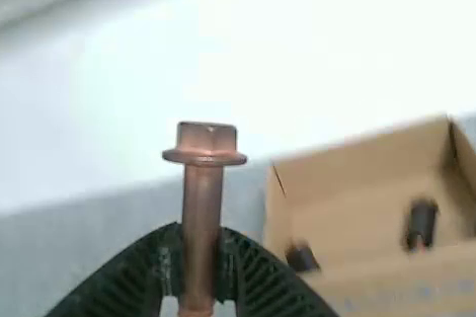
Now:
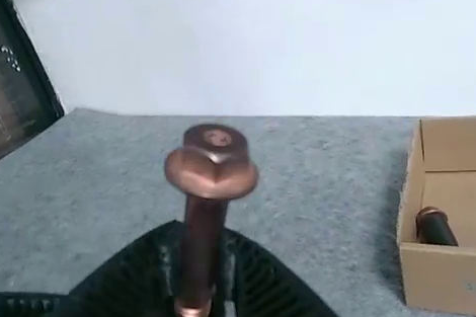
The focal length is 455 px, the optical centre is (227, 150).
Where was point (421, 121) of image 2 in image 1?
[273, 163]
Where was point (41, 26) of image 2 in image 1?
out of view
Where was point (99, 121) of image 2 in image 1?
out of view
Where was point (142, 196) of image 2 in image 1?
[28, 296]
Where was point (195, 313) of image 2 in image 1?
moved
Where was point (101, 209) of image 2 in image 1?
out of view
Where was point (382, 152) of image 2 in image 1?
[253, 197]
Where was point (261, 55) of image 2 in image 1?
[129, 128]
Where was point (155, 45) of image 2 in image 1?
[21, 136]
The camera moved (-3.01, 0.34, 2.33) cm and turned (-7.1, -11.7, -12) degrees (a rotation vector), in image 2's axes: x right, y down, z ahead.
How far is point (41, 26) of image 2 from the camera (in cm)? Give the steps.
Same point in image 1: out of view, so can't triangulate
Depth by eye ≈ 67.7 cm
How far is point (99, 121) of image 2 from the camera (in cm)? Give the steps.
Same point in image 1: out of view, so can't triangulate
Depth by eye ≈ 68.3 cm
